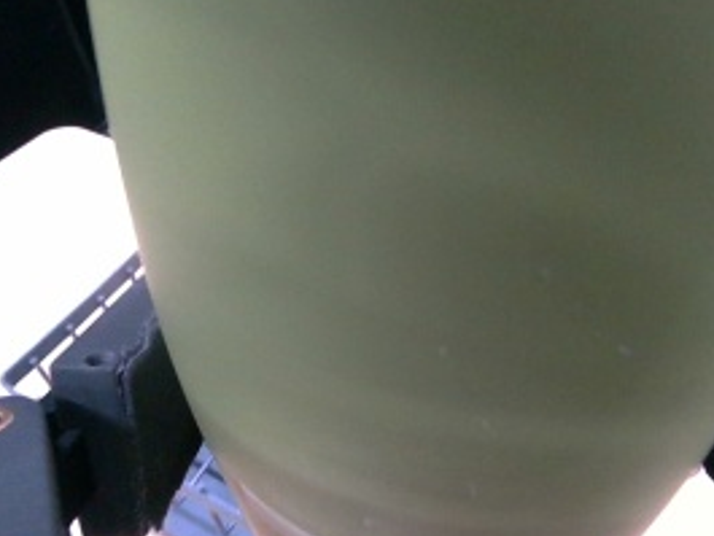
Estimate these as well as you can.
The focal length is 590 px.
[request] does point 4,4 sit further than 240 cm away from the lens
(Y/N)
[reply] N.
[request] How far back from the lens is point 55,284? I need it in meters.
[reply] 0.419 m.
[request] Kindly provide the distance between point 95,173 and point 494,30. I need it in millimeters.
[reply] 523 mm.
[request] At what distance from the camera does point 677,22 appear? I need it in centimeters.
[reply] 3.5 cm.
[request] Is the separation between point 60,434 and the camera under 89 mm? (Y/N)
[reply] Y.
